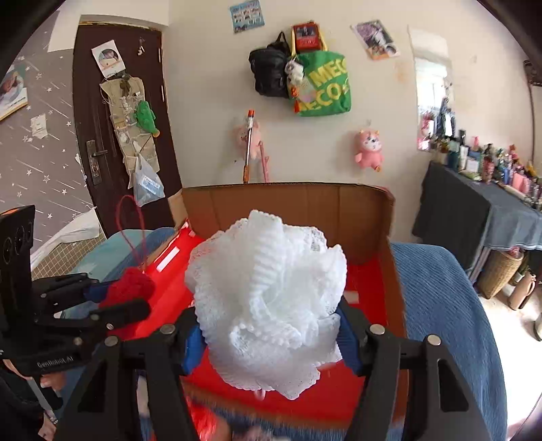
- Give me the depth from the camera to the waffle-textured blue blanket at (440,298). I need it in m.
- 0.232 m.
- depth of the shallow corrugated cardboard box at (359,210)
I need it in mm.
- 281 mm.
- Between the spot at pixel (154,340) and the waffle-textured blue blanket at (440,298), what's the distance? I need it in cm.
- 35.4 cm.
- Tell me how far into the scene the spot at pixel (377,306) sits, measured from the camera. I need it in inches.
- 9.4 in.
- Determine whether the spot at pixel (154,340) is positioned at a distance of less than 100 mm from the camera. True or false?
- True.
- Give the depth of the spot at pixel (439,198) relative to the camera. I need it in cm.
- 86.9 cm.
